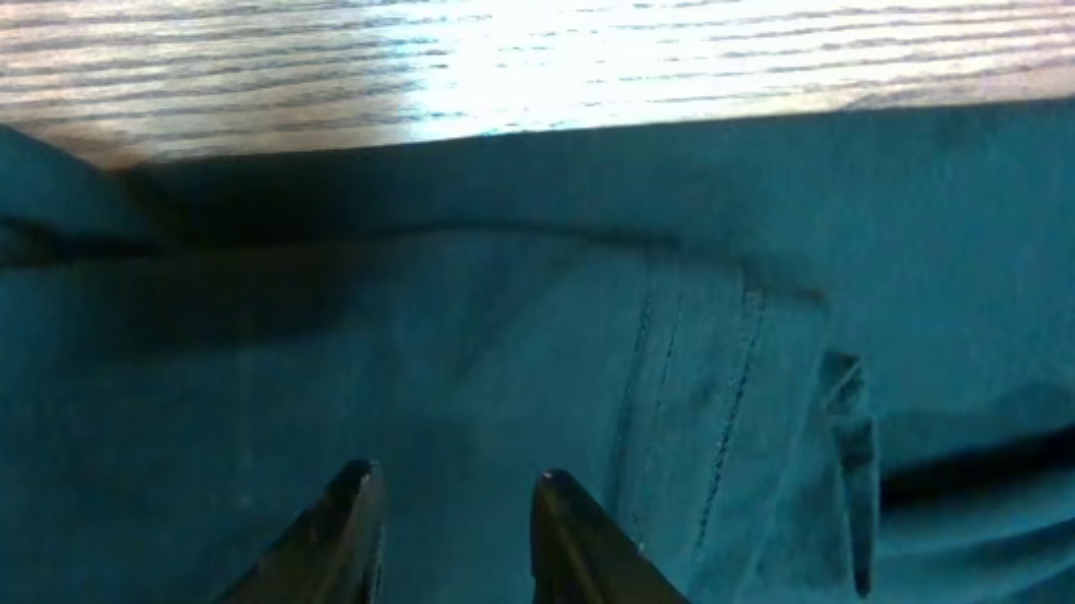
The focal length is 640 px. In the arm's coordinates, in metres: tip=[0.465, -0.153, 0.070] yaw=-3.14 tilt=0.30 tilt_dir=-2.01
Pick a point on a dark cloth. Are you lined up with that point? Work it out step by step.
Dark cloth: pixel (485, 311)
Where the gripper would land: (423, 353)
Offset right in the image ≈ 0.016 m
Offset up in the image ≈ 0.011 m
Image right, in the arm's axes = (cos(yaw), sin(yaw)) = (cos(-3.14), sin(-3.14)) = (-1.000, -0.002)
Image up, in the arm's axes = (-sin(yaw), cos(yaw)) = (0.002, -1.000)
Move = offset right * image right + offset up * image up = 0.016 * (-1.000, -0.002) + 0.011 * (0.002, -1.000) = (-0.016, -0.011) m
New position = tip + move = (0.465, -0.153) + (-0.016, -0.011) = (0.449, -0.164) m
Length of the move = sqrt((-0.016)^2 + (-0.011)^2) = 0.019 m
Lined up (within 0.02 m)? 0.019 < 0.02, so yes
